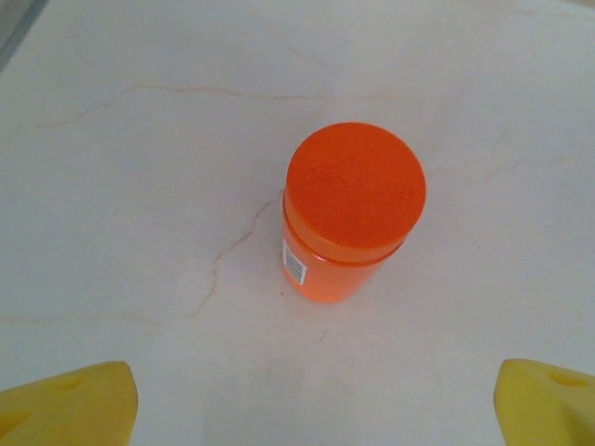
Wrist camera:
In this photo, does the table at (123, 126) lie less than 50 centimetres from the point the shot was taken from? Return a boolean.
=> True
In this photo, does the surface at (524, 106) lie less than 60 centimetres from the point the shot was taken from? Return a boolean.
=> True
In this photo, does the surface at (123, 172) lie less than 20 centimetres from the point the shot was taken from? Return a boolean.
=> False
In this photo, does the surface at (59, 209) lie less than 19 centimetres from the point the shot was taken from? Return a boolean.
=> False
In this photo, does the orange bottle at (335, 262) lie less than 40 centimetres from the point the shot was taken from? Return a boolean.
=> True
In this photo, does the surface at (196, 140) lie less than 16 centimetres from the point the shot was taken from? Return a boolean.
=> False
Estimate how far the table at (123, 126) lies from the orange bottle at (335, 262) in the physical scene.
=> About 18.8 centimetres
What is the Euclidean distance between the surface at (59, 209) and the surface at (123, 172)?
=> About 4.2 centimetres
